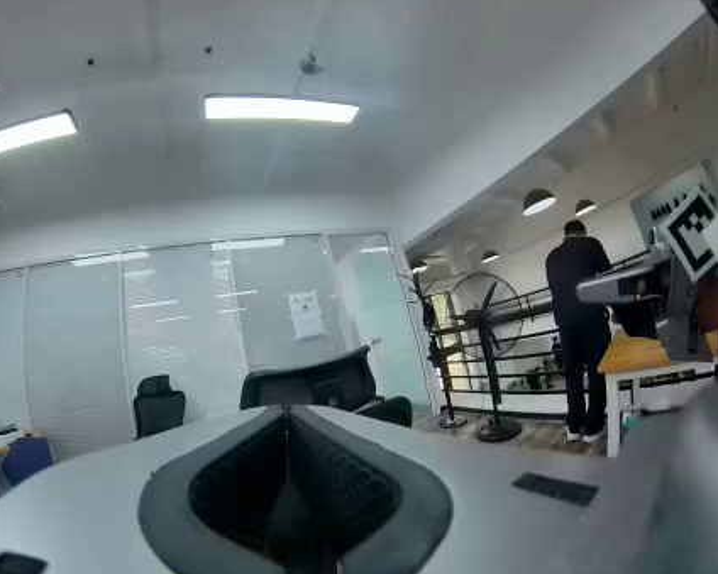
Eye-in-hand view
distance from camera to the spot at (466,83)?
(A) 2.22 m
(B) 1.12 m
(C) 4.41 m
A
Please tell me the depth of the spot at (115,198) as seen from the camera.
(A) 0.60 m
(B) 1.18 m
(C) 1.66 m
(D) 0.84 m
C
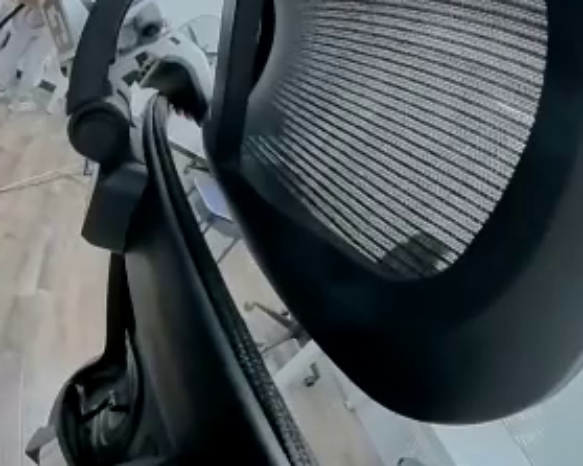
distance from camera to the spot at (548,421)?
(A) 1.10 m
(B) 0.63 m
A
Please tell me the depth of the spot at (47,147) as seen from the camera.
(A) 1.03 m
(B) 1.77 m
B
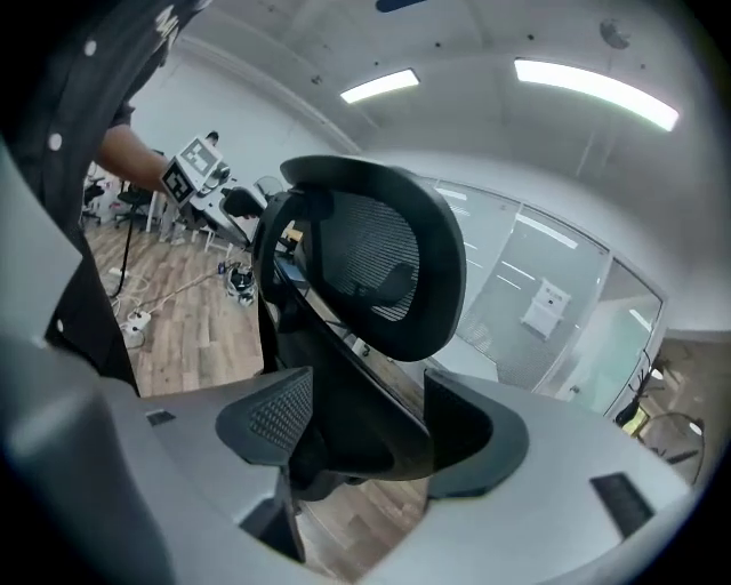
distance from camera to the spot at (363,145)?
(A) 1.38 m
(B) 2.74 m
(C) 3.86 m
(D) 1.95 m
B
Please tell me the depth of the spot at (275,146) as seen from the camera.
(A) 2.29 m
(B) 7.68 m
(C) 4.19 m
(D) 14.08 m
A
